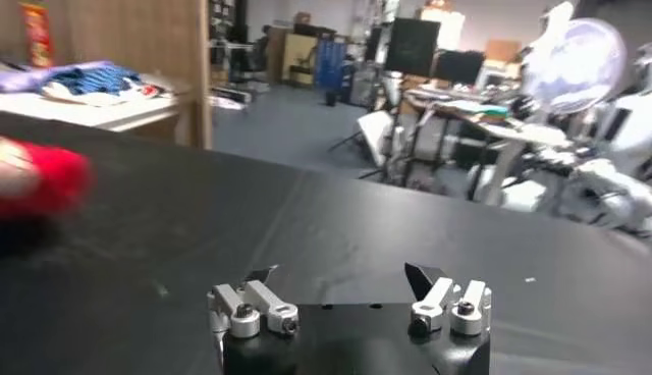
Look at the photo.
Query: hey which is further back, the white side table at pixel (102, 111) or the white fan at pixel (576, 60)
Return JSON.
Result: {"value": "white fan"}
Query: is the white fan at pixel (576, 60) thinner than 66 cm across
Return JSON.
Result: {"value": true}
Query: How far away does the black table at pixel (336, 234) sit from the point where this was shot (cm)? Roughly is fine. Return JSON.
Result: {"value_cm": 47}
